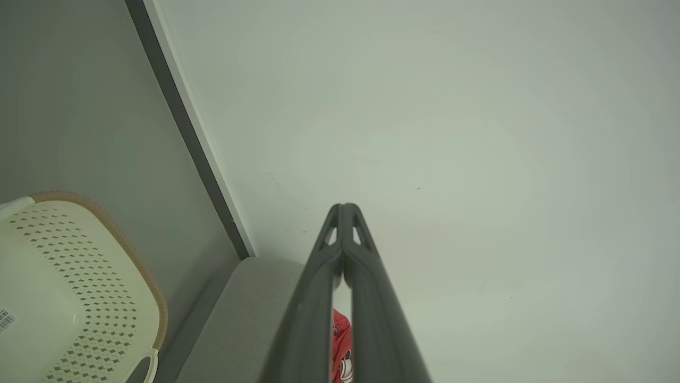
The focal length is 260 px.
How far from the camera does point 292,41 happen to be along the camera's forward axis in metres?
0.507

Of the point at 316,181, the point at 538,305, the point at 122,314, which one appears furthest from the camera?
the point at 538,305

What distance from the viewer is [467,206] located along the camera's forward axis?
66.0 centimetres

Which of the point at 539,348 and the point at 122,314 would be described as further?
the point at 539,348

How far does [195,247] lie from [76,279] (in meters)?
0.332

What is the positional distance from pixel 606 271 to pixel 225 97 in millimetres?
1100

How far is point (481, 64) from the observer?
50.8 centimetres

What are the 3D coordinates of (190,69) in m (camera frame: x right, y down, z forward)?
(-0.325, -0.284, 0.538)

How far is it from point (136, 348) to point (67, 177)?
11.80 inches

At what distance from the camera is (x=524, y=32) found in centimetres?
47.0

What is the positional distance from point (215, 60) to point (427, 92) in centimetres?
45.3

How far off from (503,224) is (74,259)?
0.863 metres

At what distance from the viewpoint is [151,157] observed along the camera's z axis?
562 mm

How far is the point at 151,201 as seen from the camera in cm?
55.8

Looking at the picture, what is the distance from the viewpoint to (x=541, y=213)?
63.4cm

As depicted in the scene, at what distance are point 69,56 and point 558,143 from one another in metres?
0.964

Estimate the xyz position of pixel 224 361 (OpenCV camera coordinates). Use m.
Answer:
(-0.242, 0.330, 0.517)

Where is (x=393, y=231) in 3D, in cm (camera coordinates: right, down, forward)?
(15.0, 8.5, 74.2)

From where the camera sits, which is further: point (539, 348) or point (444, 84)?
point (539, 348)

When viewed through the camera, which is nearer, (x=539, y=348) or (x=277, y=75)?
(x=277, y=75)

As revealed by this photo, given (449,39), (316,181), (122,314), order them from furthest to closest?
(316,181) → (449,39) → (122,314)

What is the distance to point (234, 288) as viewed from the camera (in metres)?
0.674

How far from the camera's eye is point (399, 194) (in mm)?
685
